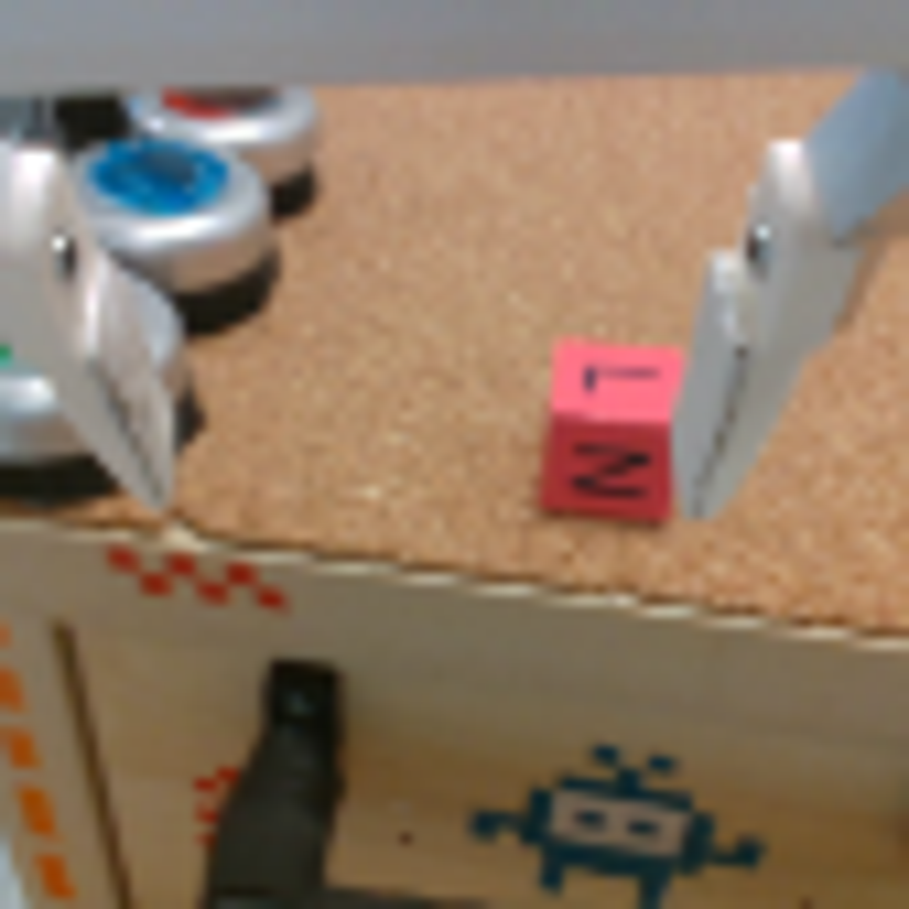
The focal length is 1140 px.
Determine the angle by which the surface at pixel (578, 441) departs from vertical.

1°

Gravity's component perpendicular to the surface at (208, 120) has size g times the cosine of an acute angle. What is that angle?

5°

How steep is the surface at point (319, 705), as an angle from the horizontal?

58°

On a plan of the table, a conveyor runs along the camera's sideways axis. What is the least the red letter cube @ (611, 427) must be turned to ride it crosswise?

3°

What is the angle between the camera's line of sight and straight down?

51°

